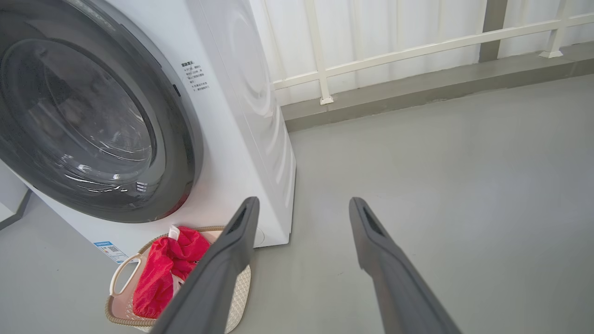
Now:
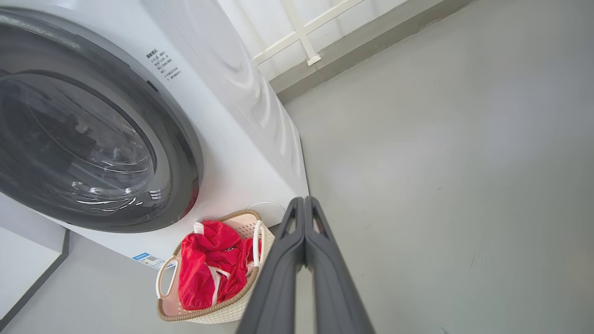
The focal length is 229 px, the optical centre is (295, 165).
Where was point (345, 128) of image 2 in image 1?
[340, 171]
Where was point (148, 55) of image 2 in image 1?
[183, 64]
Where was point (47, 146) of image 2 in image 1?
[51, 111]
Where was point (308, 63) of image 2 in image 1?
[320, 102]
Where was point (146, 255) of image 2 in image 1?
[109, 244]
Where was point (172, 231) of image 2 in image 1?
[146, 229]
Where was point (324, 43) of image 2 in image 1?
[339, 88]
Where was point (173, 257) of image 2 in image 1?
[138, 255]
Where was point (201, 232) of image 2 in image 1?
[175, 237]
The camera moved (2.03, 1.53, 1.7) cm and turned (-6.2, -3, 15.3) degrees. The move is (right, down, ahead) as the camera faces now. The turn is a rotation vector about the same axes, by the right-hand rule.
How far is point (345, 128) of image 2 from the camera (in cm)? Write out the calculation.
In image 1: (340, 171)
Lens distortion: small
Corrected for the turn = (340, 171) rotated by (6.2, 3, -15.3) degrees = (349, 132)
Parallax in x = 349 - 345 = 4 px, too small to triangulate
Depth by eye ≈ 82.2 cm
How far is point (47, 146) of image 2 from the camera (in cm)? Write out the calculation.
In image 1: (51, 111)
Lens distortion: too large to triangulate
Depth by eye ≈ 49.7 cm
